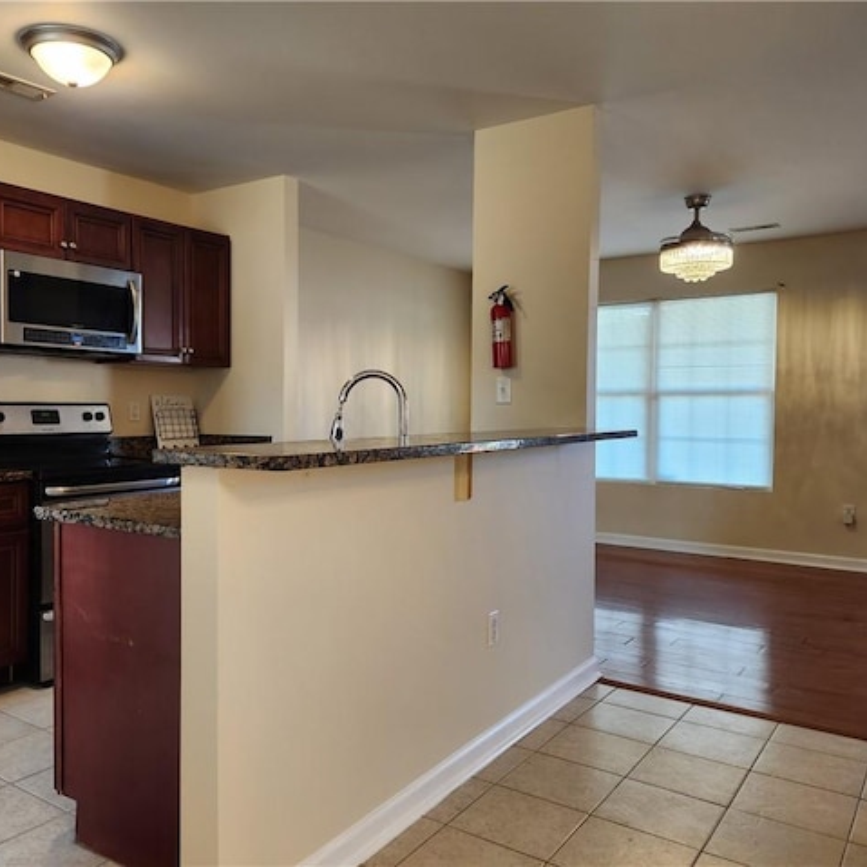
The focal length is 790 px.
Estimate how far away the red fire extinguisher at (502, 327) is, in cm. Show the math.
Edges: (502, 285), (506, 370)
Actual size: about 36.2 cm
Apparent size = sqrt((506 - 502)^2 + (370 - 285)^2) = 85 px
Depth = focal length * actual size / apparent size = 790 * 36.2 / 85 = 336.4 cm
